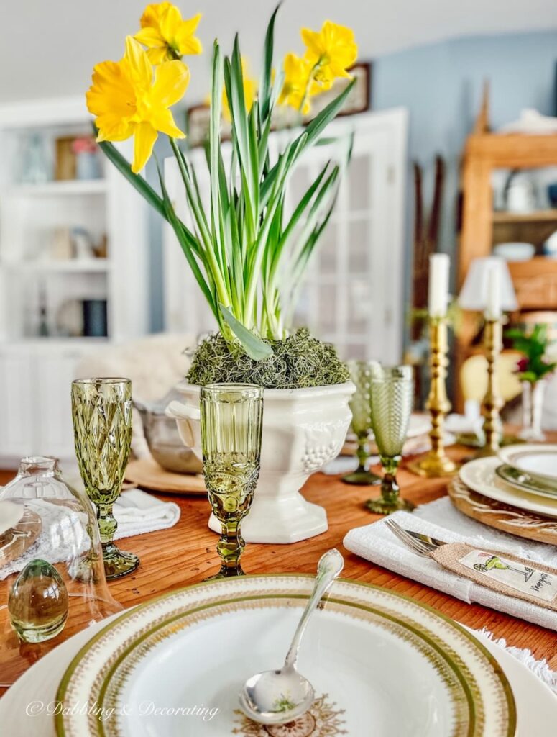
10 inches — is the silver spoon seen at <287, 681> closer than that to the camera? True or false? False.
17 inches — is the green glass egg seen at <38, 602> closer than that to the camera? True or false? False.
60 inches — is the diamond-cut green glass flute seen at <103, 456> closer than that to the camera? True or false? True.
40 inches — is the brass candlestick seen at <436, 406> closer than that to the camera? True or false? False.
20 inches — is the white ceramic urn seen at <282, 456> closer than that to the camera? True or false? False.
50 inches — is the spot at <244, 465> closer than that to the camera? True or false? True.
